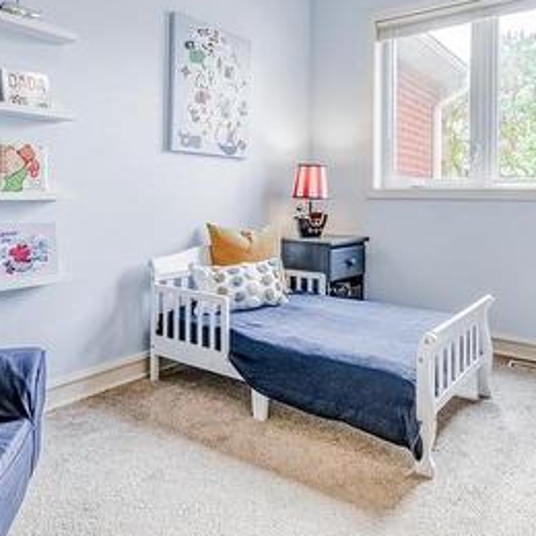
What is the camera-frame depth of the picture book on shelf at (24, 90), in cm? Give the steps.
Edges: (0, 85), (51, 91)
Actual span across the view ≈ 22.8 cm
Span in the image = √((51 - 0)² + (91 - 85)²) = 51 px
Focal length ≈ 470 px
Depth = focal length · actual span / span in the image = 470 · 22.8 / 51 = 210.1 cm
